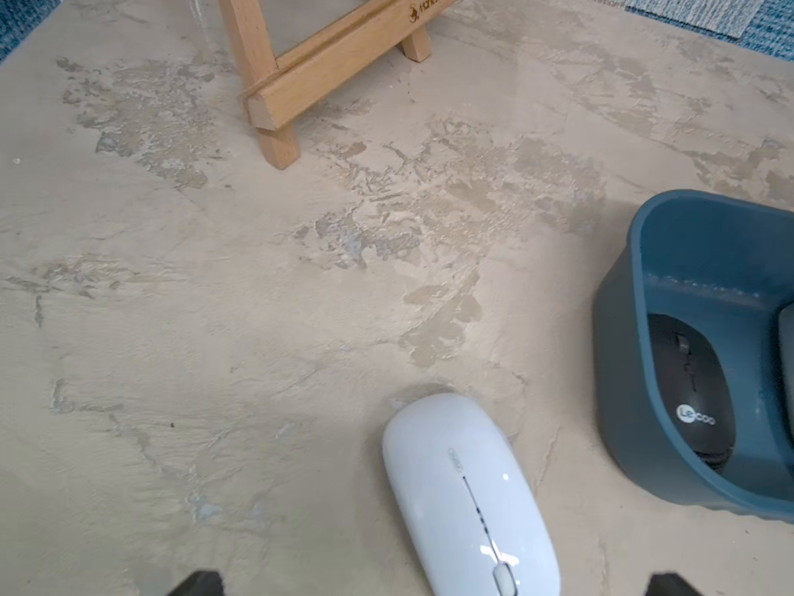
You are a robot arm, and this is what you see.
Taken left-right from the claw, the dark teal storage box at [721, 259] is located 7 in right.
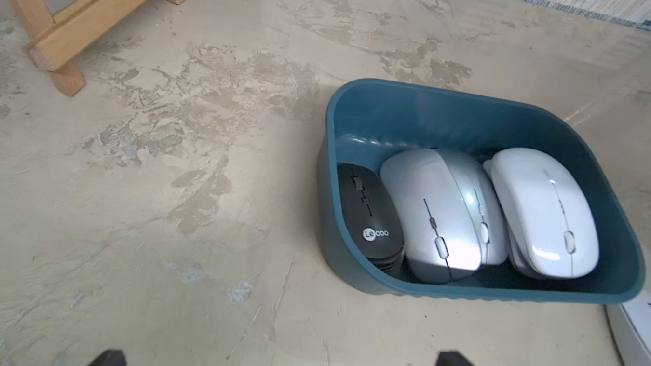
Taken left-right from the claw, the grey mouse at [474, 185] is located 6 in right.
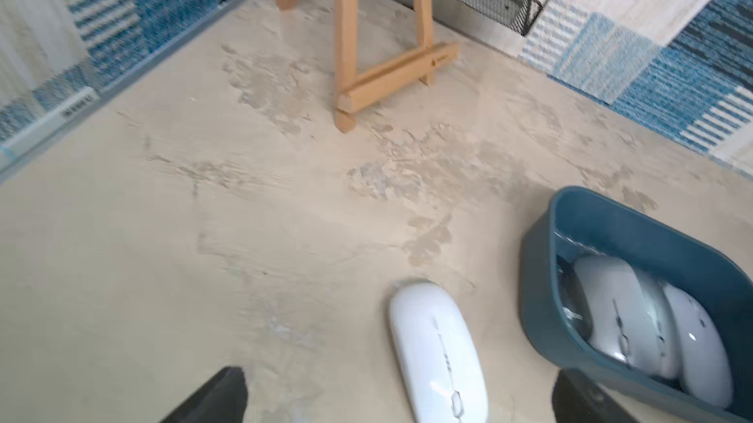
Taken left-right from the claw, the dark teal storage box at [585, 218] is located 8 in right.
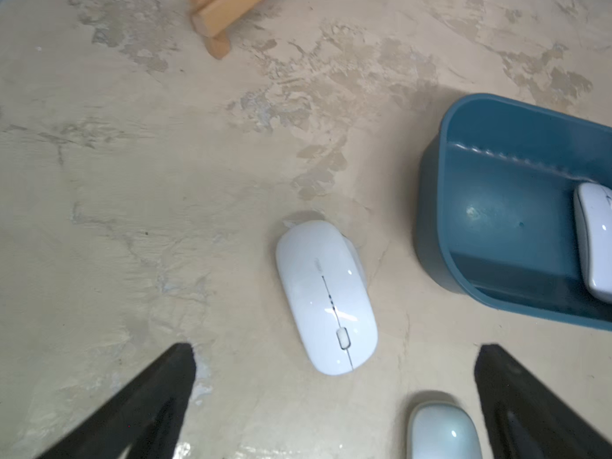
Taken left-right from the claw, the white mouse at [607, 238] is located 10 in right.
